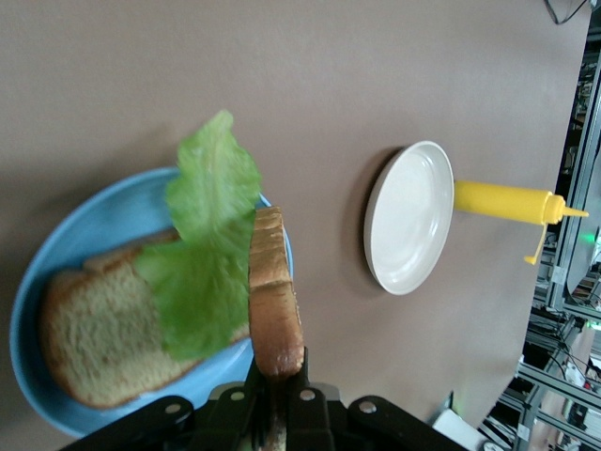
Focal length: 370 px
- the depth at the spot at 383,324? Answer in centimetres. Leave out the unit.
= 53
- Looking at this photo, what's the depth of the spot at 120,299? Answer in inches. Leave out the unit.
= 9
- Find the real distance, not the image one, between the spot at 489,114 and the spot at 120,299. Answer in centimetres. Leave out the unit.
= 64
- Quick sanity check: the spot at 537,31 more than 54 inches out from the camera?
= No.
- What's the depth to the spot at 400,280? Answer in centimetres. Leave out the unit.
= 50
